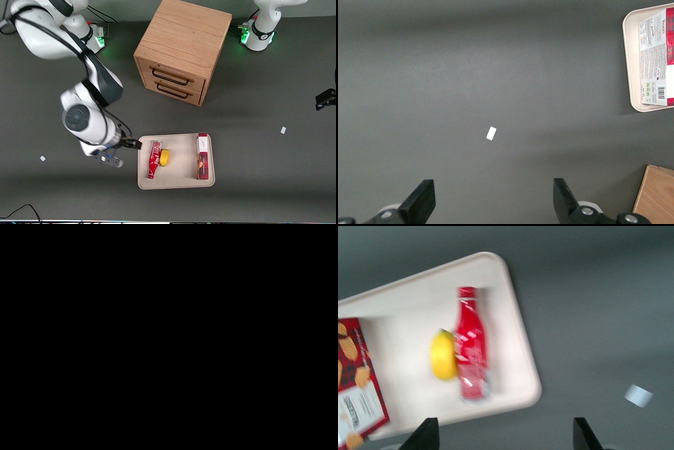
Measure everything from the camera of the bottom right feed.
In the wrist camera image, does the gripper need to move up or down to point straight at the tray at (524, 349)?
up

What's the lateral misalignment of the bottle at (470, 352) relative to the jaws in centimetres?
left 6.6 cm

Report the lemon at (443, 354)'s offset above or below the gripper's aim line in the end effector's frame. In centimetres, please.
up 0.9 cm

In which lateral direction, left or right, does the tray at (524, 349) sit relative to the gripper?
right

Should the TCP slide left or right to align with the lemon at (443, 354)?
left

